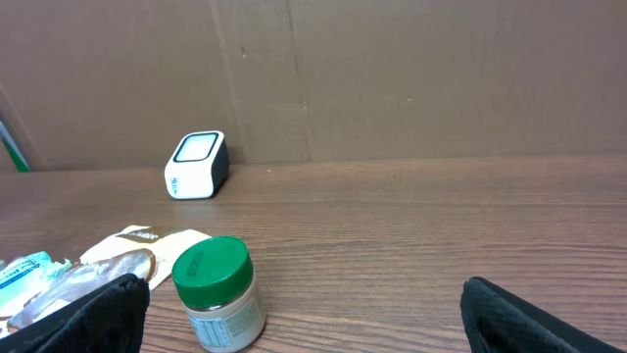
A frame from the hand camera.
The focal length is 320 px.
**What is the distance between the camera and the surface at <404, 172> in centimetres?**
56.4 centimetres.

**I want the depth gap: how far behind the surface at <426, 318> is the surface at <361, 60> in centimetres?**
26.0 centimetres.

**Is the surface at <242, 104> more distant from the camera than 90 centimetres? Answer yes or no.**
No.

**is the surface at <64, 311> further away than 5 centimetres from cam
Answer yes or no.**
Yes.

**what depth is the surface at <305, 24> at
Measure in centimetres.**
54.7 centimetres.

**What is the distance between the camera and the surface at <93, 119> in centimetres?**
75.8 centimetres.

